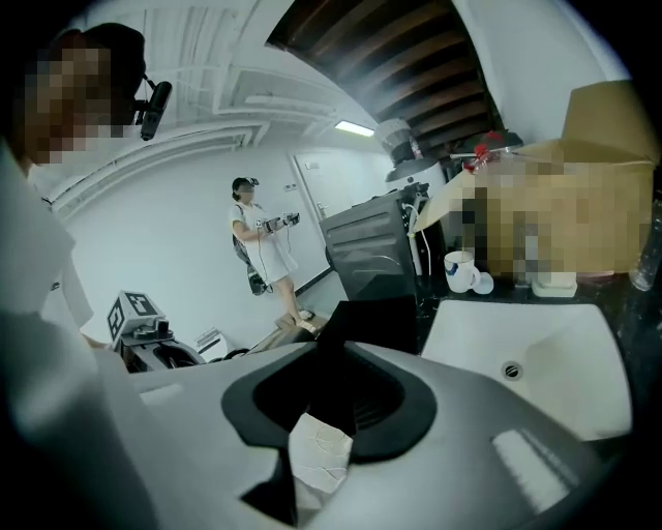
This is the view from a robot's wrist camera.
Operator: For this image, determine the depth of the spot at pixel <220, 294>. In m, please.
Robot: 1.58 m
Operator: For this image, determine the depth of the spot at pixel <396, 142>. In m, please.
Robot: 1.19 m
Operator: For this image, determine the depth of the spot at pixel <215, 333>. In m, please.
Robot: 1.48 m
Operator: For this image, determine the depth of the spot at pixel <430, 312>. In m, please.
Robot: 0.35 m
Operator: For this image, determine the depth of the spot at pixel <385, 158>. In m, please.
Robot: 3.93 m
Operator: For this image, determine the depth of the spot at pixel <314, 255>. In m, please.
Robot: 2.41 m
Operator: What distance separates the spot at pixel <417, 201> from the camera (m)?
Robot: 0.62 m
Operator: Could you work out the distance between the spot at pixel <396, 142> and the spot at pixel <417, 201> (m)?
Robot: 1.06 m
